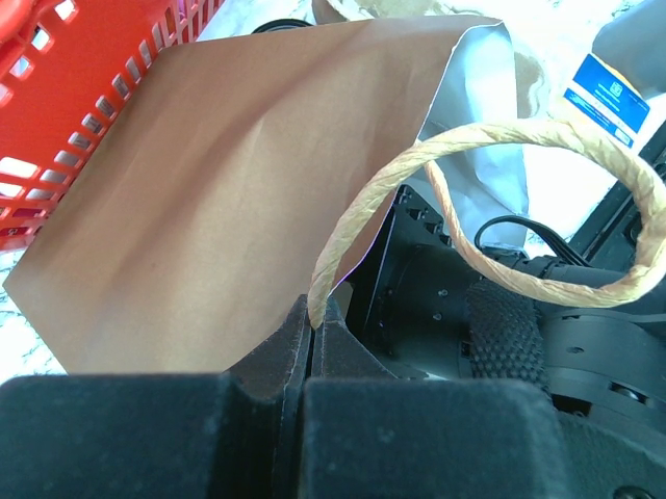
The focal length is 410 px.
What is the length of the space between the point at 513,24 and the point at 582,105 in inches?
4.73

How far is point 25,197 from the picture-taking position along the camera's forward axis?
0.820 feet

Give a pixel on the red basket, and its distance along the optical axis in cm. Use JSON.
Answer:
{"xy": [62, 94], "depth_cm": 22.2}

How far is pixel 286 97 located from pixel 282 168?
3.6 cm

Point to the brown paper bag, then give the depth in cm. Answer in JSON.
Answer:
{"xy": [209, 187], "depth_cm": 19.8}

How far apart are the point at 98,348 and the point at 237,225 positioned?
10.9 cm

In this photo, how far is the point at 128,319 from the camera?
208 millimetres

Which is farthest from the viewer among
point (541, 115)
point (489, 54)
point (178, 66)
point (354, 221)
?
point (541, 115)

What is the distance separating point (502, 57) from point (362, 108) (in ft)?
0.190

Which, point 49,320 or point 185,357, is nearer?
point 185,357

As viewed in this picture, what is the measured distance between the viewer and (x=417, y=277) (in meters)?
0.170

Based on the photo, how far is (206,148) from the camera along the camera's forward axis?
0.222 m

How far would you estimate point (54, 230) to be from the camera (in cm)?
28.4

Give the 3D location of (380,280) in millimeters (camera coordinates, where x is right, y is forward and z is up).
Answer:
(19, 170, -11)

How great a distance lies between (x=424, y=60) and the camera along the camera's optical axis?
149 millimetres

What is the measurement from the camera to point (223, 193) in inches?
7.53

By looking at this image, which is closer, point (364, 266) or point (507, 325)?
point (507, 325)

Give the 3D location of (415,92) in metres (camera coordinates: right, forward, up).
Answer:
(0.029, 0.149, 0.059)

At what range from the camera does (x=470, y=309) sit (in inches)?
5.54

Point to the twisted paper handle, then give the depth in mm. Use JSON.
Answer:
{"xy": [489, 134], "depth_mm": 94}
